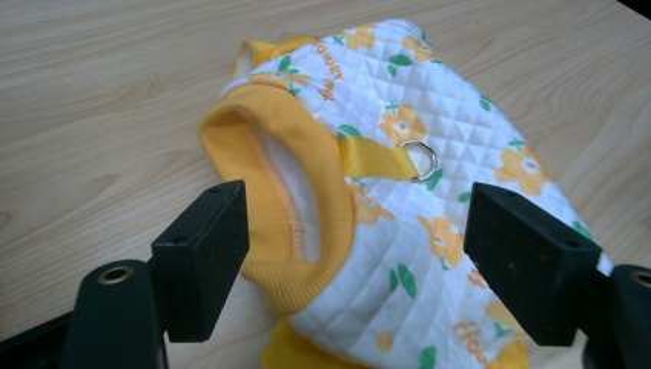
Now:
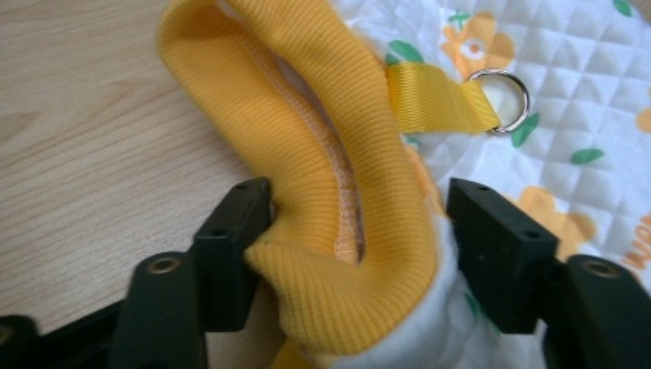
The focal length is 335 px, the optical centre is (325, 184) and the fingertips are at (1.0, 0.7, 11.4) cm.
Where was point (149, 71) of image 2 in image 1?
[189, 144]
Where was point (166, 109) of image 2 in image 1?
[201, 170]
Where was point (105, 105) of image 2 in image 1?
[161, 168]
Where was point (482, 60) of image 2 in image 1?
[408, 134]
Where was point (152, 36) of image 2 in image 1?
[192, 122]
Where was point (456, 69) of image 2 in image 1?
[390, 139]
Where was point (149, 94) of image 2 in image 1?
[190, 160]
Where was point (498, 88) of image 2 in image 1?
[417, 152]
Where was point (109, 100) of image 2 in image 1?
[164, 165]
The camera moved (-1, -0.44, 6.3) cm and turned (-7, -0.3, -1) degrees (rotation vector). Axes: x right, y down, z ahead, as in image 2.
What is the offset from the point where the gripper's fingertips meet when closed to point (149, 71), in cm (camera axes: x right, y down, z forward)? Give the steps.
In image 1: (189, 144)
Lens distortion: small
With the camera's turn undone = (189, 144) rotated by (7, 0.3, 1) degrees = (189, 99)
Parallax in x = 189 − 149 = 40 px
Pixels from centre = 189 − 325 = -136 px
Depth = (focal length × move right − pixels from centre × move ahead) / parallax = (335 × (-1) − (-136) × 6.3) / 40 = (-335 − (-856.8)) / 40 = 521.8 / 40 = 13.0 cm
Right of the camera = (x − centre x) × depth / focal length = (149 − 325) × 13.0 / 335 = -6.8 cm
Down from the camera = (y − centre y) × depth / focal length = (71 − 184) × 13.0 / 335 = -4.4 cm
Offset = (right, down, depth) − fingertips = (-6.8, -4.4, 13.0) − (1.0, 0.7, 11.4) = (-7.8, -5.1, 1.6) cm
Between the fingers? no
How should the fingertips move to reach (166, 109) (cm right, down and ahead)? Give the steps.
In image 1: (201, 170)
Lens distortion: small
With the camera's turn undone = (201, 170) rotated by (7, 0.3, 1) degrees = (202, 126)
Parallax in x = 202 − 166 = 36 px
Pixels from centre = 202 − 325 = -123 px
Depth = (focal length × move right − pixels from centre × move ahead) / parallax = (335 × (-1) − (-123) × 6.3) / 36 = (-335 − (-774.9)) / 36 = 439.9 / 36 = 12.2 cm
Right of the camera = (x − centre x) × depth / focal length = (166 − 325) × 12.2 / 335 = -5.8 cm
Down from the camera = (y − centre y) × depth / focal length = (109 − 184) × 12.2 / 335 = -2.7 cm
Offset = (right, down, depth) − fingertips = (-5.8, -2.7, 12.2) − (1.0, 0.7, 11.4) = (-6.8, -3.4, 0.8) cm
Between the fingers? no
